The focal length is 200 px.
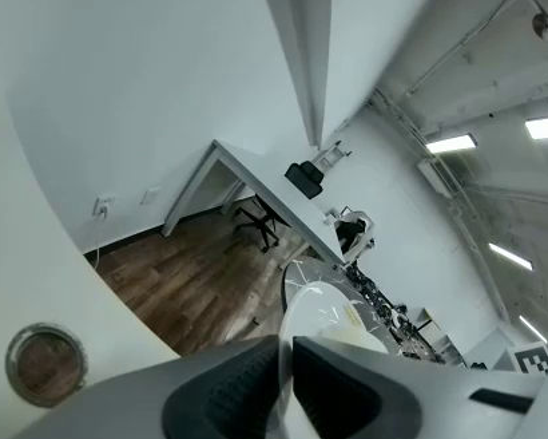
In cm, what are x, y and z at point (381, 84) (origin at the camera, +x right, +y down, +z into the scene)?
(193.0, -252.0, 309.5)

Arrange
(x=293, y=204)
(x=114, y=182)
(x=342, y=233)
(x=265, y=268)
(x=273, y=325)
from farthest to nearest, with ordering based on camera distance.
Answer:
(x=342, y=233) > (x=265, y=268) > (x=273, y=325) > (x=293, y=204) > (x=114, y=182)

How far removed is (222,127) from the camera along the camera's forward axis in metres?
1.042

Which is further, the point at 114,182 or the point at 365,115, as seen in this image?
the point at 365,115

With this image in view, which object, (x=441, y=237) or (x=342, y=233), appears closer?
(x=342, y=233)

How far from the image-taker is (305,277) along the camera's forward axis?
0.634 metres

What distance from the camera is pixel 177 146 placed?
0.850 m

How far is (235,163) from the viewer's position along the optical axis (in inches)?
42.91

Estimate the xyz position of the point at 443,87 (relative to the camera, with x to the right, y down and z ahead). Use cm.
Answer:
(241.2, -199.6, 212.7)

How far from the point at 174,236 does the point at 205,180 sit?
0.461 m

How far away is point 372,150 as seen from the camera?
4268mm

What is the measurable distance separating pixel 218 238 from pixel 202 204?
0.336m

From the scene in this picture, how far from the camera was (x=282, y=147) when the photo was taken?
92.69 inches

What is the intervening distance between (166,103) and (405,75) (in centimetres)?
349.8

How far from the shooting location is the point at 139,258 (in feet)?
3.349

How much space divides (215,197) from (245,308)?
1.009 meters

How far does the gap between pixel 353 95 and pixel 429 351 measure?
21.125 ft

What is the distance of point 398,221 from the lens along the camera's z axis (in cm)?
437.7

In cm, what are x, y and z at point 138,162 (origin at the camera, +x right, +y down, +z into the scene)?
(-53.1, -23.1, 70.5)

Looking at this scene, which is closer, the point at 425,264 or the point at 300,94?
the point at 300,94

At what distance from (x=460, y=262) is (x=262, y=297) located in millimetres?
5760

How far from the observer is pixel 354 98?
2.461m

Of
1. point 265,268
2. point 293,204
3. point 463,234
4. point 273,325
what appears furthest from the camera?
point 463,234
